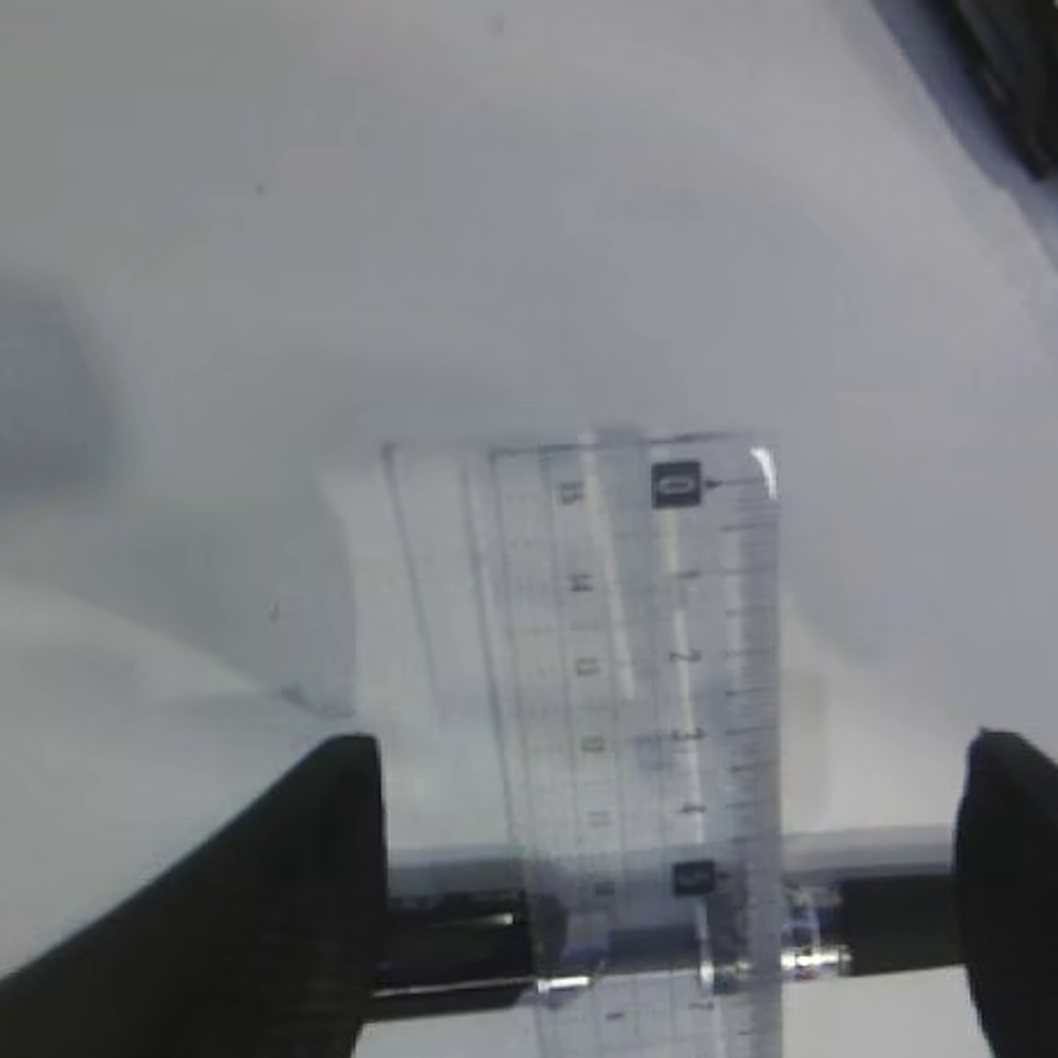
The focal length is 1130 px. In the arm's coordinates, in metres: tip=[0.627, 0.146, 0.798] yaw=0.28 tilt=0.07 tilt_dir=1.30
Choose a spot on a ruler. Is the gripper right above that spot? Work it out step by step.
Ruler: pixel (641, 696)
Where the gripper would land: (665, 713)
Error right in the image: about -0.002 m
Error up in the image: about 0.003 m
Image right, in the arm's axes = (cos(yaw), sin(yaw)) = (cos(0.28), sin(0.28)) = (0.961, 0.276)
Image up, in the arm's axes = (-sin(yaw), cos(yaw)) = (-0.276, 0.961)
Move = error right * image right + error up * image up = -0.002 * (0.961, 0.276) + 0.003 * (-0.276, 0.961) = (-0.003, 0.002) m
New position = tip + move = (0.627, 0.146) + (-0.003, 0.002) = (0.624, 0.148) m
Length of the move = sqrt((-0.003)^2 + 0.002^2) = 0.004 m
Lined up (within 0.02 m)? 0.004 < 0.02, so yes
